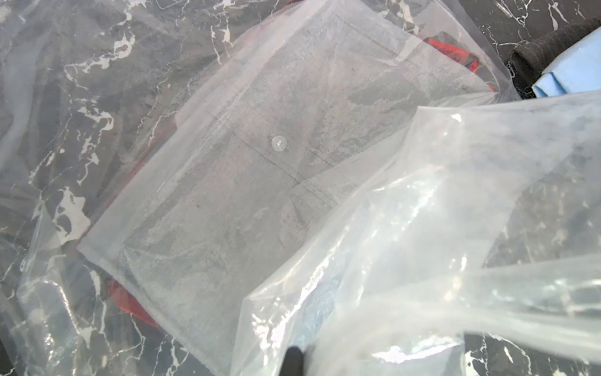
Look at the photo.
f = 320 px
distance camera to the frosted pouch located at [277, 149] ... 26.5 centimetres
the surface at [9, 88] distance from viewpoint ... 25.9 centimetres
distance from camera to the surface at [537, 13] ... 38.0 centimetres
